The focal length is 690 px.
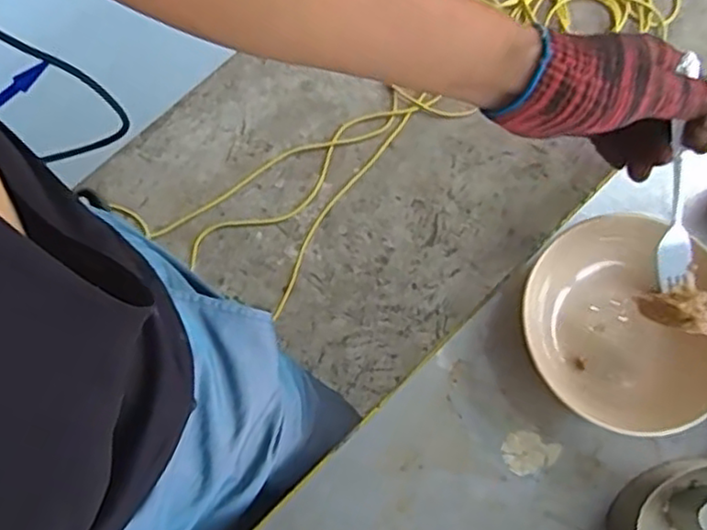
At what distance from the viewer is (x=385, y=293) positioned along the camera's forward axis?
1350mm

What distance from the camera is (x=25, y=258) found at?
0.242 meters

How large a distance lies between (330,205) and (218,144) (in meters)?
0.261

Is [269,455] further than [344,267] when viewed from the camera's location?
No

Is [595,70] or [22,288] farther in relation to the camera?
[595,70]

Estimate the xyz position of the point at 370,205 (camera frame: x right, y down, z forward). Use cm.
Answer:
(3.3, -11.5, 139.7)

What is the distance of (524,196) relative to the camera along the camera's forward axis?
1.442m

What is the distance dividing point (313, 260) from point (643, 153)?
0.922m

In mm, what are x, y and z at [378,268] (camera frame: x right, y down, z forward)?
(47, 9, 1363)

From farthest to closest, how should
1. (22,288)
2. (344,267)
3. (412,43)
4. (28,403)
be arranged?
1. (344,267)
2. (412,43)
3. (28,403)
4. (22,288)

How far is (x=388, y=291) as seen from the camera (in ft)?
4.437

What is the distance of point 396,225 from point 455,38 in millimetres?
964

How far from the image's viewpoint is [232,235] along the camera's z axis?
1.378 m

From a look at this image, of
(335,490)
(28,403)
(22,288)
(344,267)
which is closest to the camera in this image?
(22,288)

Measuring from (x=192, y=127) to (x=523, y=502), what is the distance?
3.624ft

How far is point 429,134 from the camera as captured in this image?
57.52 inches

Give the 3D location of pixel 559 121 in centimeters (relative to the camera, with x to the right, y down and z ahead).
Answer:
(13.0, -8.9, 45.1)

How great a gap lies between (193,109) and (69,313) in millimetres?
1223

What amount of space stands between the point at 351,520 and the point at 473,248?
0.939m

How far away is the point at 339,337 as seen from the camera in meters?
1.326

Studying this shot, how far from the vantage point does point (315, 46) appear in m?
0.424

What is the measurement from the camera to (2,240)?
232 millimetres

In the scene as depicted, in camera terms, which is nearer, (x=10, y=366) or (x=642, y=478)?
(x=10, y=366)
